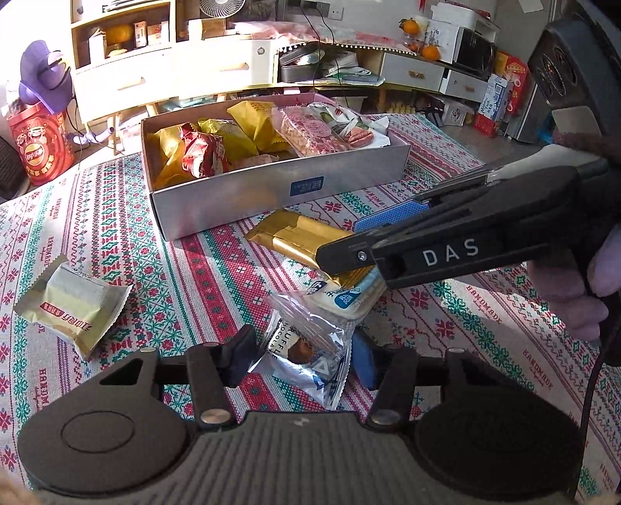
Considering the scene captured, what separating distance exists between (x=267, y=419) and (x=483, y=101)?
7.188 feet

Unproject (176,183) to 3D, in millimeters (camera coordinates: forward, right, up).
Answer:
(229, -110, 72)

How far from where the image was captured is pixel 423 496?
36mm

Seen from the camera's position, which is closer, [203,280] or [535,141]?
[203,280]

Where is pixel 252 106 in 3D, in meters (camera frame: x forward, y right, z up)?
(0.292, -0.056, 0.183)

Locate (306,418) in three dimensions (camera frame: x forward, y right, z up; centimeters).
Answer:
(6.1, 0.1, -3.6)

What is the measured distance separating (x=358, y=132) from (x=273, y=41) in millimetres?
940

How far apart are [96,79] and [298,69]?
0.784 meters

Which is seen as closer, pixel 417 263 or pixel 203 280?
pixel 417 263

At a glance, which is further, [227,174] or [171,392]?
[227,174]

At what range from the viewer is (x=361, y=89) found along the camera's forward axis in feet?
3.841

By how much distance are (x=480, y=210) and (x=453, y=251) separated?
0.68 inches

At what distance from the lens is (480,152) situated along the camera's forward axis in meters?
1.339

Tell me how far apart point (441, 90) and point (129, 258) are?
1.789 metres

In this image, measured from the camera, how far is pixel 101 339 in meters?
0.149

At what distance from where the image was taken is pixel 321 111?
0.301m

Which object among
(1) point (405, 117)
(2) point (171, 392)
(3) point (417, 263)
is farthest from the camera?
(1) point (405, 117)

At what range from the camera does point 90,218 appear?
221 millimetres

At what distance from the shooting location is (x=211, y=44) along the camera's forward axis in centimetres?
76.4

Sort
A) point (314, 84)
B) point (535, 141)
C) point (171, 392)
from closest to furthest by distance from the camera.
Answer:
point (171, 392) → point (314, 84) → point (535, 141)

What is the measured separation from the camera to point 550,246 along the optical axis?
0.063m

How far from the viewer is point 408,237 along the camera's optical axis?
96 millimetres

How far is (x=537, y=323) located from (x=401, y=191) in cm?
18.8
